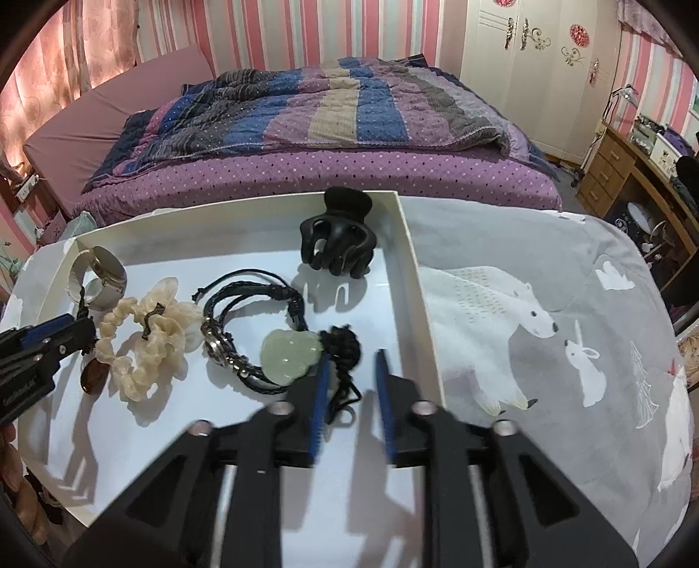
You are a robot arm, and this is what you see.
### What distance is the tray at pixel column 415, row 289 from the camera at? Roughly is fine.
139mm

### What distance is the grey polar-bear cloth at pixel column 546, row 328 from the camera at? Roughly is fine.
150mm

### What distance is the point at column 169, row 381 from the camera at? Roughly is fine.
134mm

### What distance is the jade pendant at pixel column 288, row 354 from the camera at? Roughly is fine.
132mm

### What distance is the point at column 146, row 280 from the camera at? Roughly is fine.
177mm

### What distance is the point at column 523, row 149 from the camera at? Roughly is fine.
751mm

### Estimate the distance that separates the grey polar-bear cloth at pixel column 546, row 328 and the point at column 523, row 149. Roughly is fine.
951mm

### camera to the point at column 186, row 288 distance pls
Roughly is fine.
172mm

